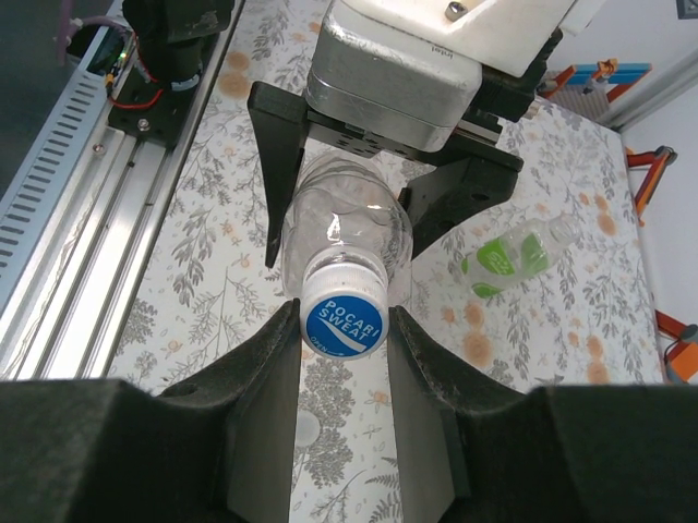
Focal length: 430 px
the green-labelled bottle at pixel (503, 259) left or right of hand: right
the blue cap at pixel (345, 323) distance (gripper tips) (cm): 1.5
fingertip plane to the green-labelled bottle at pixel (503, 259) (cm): 21.7
